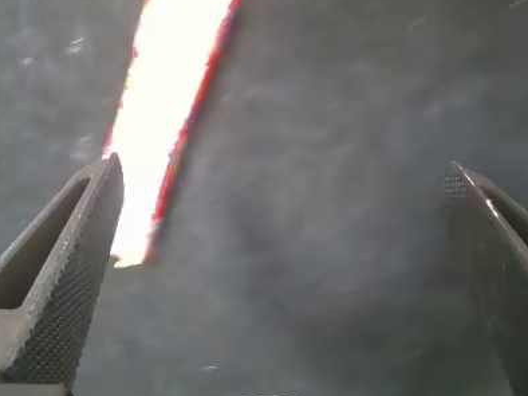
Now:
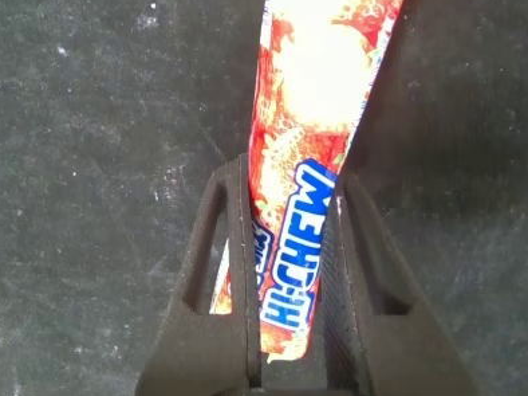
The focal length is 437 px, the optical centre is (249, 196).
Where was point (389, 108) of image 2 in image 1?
[207, 110]
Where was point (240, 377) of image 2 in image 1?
on the gripper
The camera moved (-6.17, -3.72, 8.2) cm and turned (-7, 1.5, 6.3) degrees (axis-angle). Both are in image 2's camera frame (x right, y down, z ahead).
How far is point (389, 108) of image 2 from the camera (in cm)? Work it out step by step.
Same point in image 1: (207, 110)
Lens distortion: small
With the camera's turn undone = (207, 110) rotated by (7, -1.5, -6.3) degrees = (181, 59)
Parallax in x = 181 - 389 = -208 px
Pixels from centre = 181 - 249 = -68 px
Depth = (focal length × move right - pixels from centre × move ahead) / parallax = (437 × (-6.17) - (-68) × 8.2) / (-208) = (-2696.29 - (-557.6)) / (-208) = -2138.69 / (-208) = 10.3 cm
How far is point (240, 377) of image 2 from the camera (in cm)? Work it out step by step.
Same point in image 1: it moves with the camera, so can't triangulate
Depth by eye ≈ 7.1 cm
